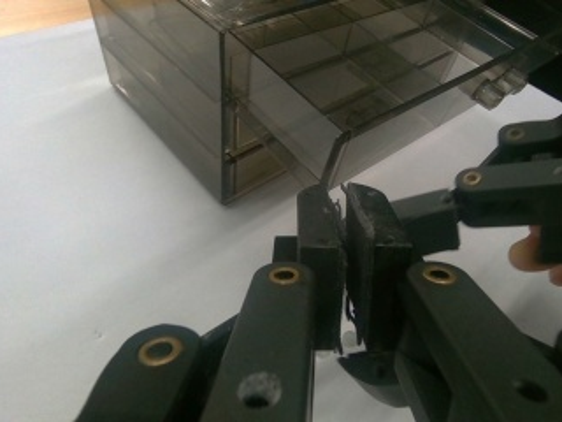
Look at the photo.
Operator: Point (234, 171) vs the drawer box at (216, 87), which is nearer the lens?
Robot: drawer box at (216, 87)
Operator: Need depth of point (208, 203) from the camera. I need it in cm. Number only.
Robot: 22.3
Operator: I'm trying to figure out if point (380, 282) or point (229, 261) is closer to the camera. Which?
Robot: point (380, 282)
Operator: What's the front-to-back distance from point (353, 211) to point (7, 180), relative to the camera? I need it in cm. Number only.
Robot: 12.4
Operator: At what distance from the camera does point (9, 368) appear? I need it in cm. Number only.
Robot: 15.9
